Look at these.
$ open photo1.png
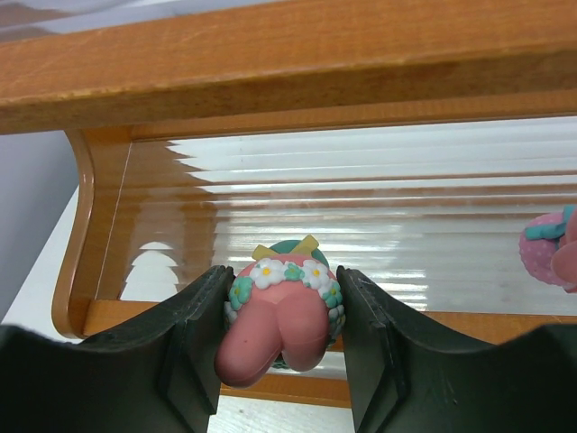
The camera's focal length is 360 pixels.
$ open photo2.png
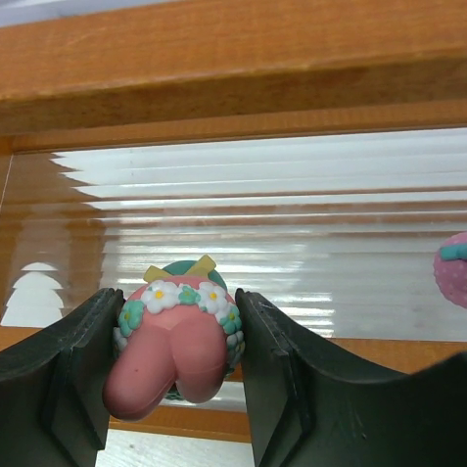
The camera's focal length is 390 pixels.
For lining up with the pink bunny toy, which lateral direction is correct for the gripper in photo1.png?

right

